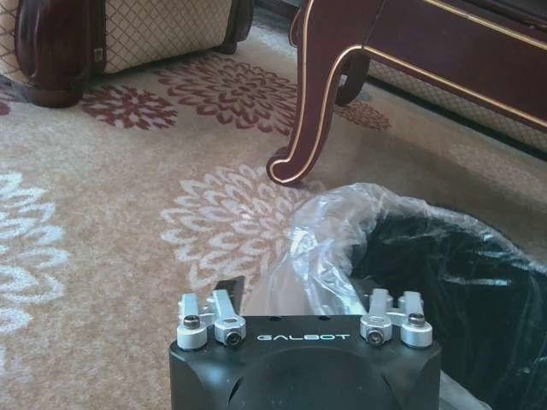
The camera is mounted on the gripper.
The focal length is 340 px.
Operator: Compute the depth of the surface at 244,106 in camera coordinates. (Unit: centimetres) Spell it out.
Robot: one hundred centimetres
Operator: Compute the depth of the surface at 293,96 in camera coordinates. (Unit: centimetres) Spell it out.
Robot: one hundred twenty centimetres
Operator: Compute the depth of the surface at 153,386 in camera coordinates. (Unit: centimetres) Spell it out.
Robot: thirty-six centimetres
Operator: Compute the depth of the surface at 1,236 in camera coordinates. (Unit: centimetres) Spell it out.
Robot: forty-four centimetres
